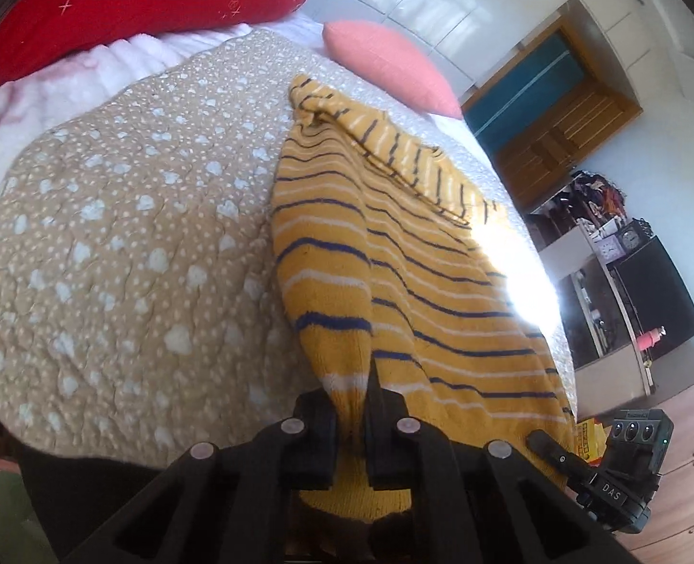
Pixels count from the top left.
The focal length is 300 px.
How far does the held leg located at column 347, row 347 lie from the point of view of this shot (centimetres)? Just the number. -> no held leg in view
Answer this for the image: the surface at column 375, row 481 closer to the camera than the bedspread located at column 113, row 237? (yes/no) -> yes
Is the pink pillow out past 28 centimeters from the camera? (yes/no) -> yes
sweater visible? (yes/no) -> yes
